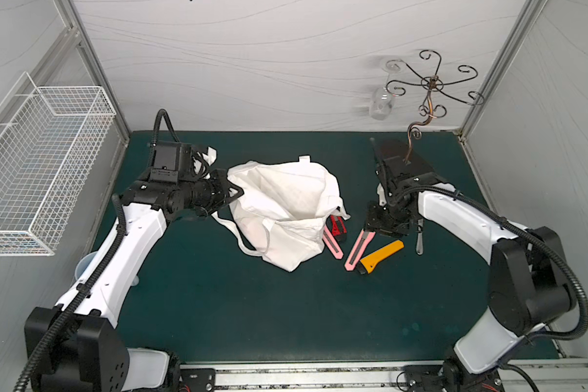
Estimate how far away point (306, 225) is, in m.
0.78
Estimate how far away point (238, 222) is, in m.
0.98
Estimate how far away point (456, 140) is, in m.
1.24
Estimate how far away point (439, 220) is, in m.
0.62
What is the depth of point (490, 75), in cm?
108.9
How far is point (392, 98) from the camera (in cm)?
102.0
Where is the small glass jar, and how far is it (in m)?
(384, 99), 1.006 m
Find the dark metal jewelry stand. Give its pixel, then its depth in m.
(430, 81), 0.908 m
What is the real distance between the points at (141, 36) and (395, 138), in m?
0.79
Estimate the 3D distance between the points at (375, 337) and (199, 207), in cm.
50.4
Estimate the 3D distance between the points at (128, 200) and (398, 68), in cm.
73.3
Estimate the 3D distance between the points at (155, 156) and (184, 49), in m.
0.52
